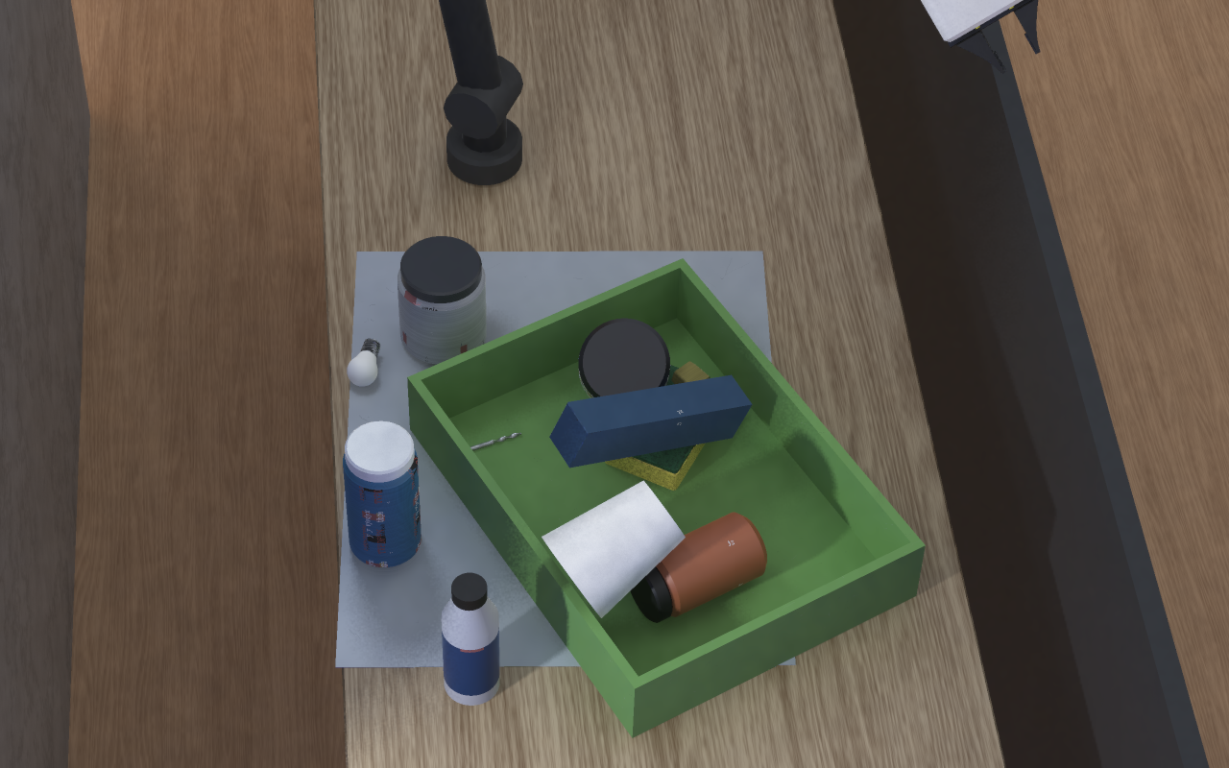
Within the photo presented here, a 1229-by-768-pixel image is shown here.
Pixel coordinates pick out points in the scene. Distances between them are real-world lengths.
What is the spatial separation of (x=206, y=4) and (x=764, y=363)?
1.946 meters

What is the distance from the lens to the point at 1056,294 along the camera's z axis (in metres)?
2.500

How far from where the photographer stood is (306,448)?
3685 mm

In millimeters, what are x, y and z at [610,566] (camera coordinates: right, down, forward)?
(-4, 156, 2358)

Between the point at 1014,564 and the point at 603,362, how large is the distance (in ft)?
1.597

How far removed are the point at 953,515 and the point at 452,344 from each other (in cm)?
67.6

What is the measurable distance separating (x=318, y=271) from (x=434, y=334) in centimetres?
131.6

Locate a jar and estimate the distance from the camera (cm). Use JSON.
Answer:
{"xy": [382, 494], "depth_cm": 240.2}

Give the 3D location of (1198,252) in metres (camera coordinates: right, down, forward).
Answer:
(0.838, -0.188, 3.959)

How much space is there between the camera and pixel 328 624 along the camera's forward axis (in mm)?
3499

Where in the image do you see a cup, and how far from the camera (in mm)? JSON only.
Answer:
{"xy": [614, 545], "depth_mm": 2359}

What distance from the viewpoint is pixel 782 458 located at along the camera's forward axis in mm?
2579

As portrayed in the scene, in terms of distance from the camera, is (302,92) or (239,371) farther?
(302,92)

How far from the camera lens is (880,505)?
2.453 meters

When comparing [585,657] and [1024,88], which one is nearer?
[585,657]

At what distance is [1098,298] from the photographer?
389.7 cm

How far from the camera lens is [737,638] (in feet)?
7.733

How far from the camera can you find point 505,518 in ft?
8.028

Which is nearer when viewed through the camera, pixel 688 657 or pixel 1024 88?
pixel 688 657
